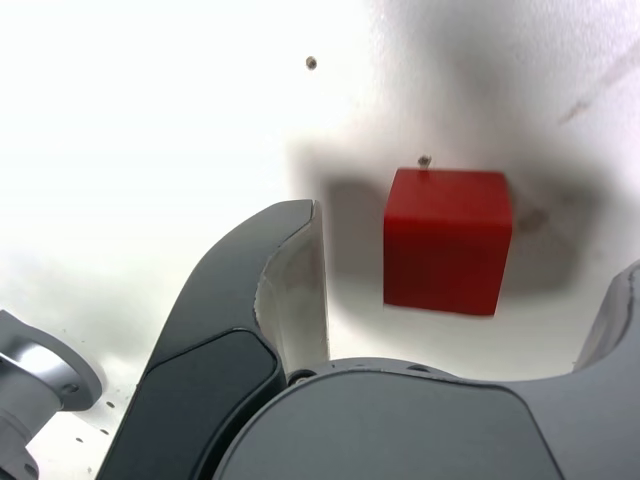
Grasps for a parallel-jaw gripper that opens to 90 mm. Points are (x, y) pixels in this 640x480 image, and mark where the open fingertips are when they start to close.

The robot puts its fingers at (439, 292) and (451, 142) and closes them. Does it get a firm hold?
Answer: Yes

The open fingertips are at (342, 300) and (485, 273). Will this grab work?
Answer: No

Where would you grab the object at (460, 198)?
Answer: [[367, 219], [526, 233]]

